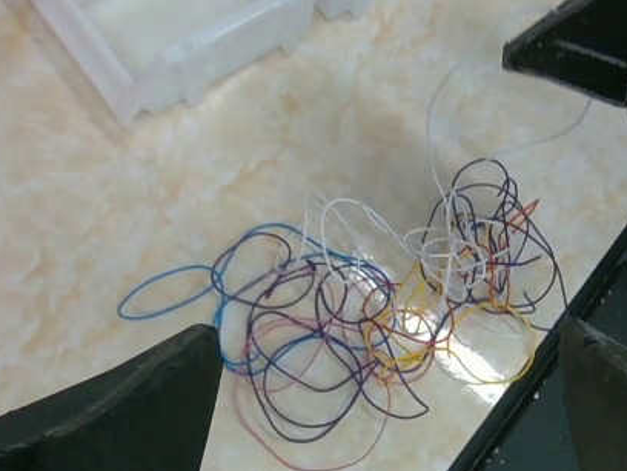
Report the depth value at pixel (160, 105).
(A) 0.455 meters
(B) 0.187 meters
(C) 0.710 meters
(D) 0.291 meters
(A)
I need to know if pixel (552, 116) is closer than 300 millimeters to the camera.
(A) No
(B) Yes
(A)
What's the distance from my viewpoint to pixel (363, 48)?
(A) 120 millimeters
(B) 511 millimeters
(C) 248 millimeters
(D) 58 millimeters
(B)
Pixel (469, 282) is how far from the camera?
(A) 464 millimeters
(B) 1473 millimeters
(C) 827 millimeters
(A)
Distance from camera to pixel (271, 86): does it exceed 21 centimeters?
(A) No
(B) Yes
(B)
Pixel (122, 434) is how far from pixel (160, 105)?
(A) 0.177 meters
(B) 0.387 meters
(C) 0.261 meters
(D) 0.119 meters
(B)
